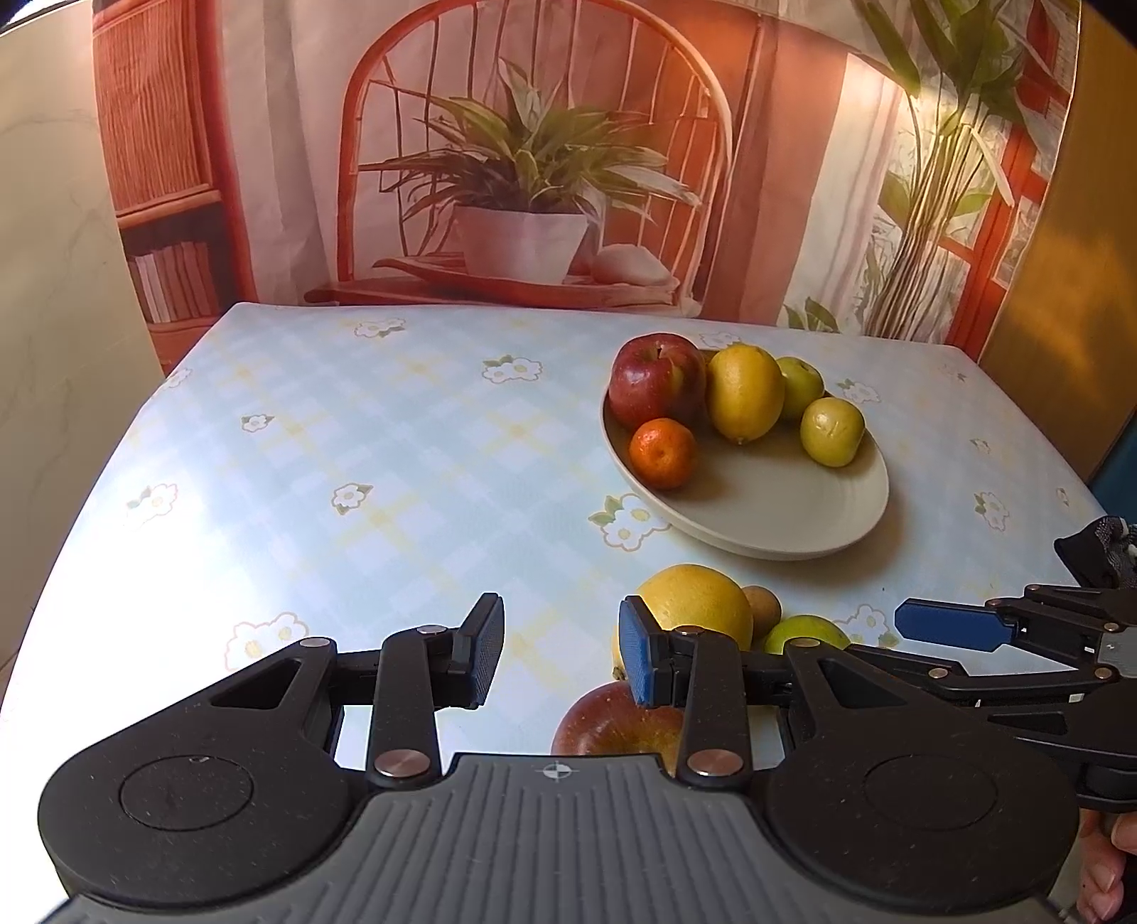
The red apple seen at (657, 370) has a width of 6.0cm.
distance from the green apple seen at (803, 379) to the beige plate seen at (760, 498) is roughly 9.8cm
